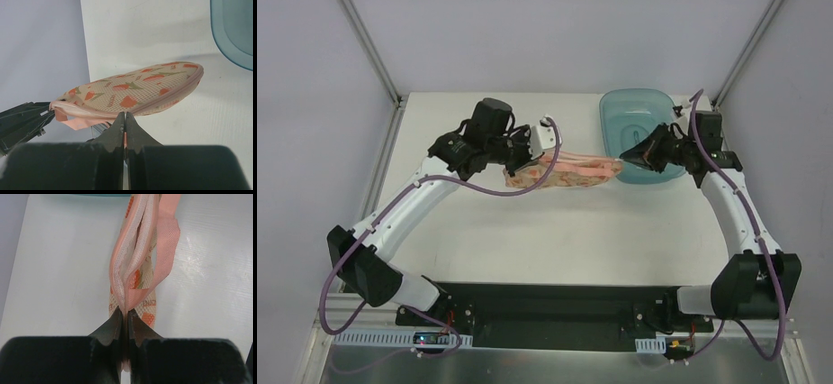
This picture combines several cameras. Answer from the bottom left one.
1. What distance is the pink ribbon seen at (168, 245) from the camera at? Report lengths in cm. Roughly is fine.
14
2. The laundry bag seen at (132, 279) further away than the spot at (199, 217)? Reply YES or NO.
NO.
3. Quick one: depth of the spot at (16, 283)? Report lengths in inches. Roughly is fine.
20
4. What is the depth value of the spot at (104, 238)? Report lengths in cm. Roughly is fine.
42
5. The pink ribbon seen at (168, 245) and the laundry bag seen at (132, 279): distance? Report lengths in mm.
44
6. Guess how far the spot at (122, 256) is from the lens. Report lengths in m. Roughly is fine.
0.13
